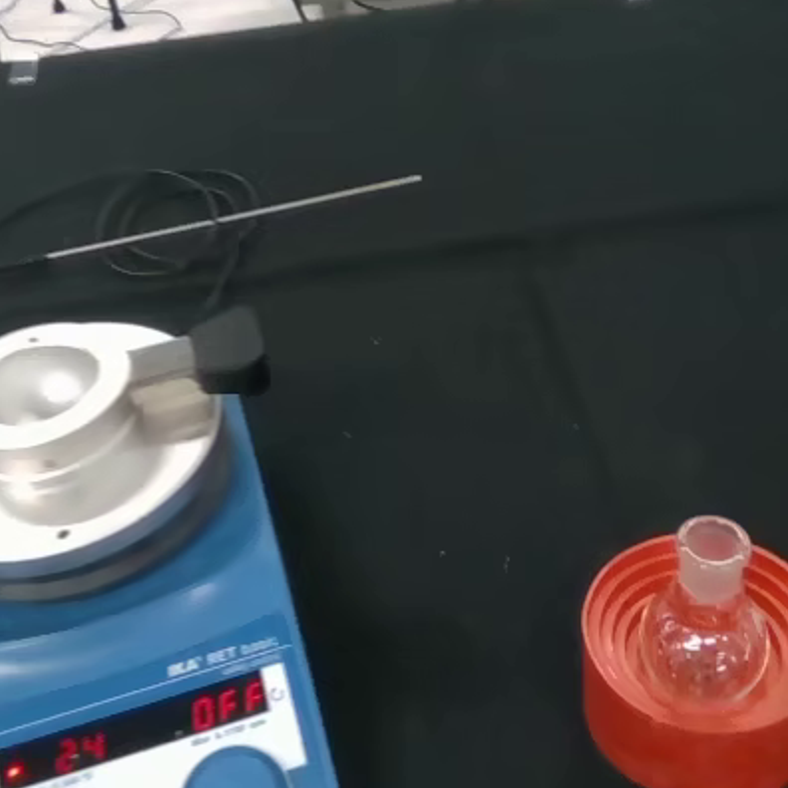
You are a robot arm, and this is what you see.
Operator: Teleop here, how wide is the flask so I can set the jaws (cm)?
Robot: Around 4.4cm, I'd say.
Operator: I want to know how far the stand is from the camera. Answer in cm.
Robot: It's roughly 44.0cm from the lens.
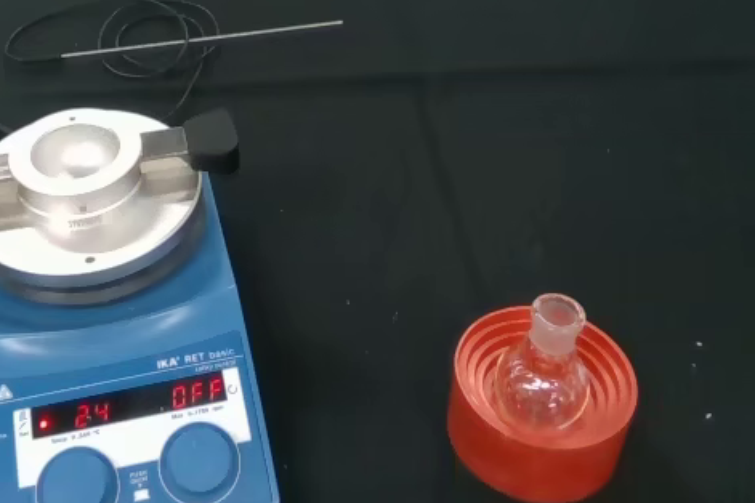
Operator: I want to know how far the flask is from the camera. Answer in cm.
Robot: It's roughly 51.6cm from the lens.
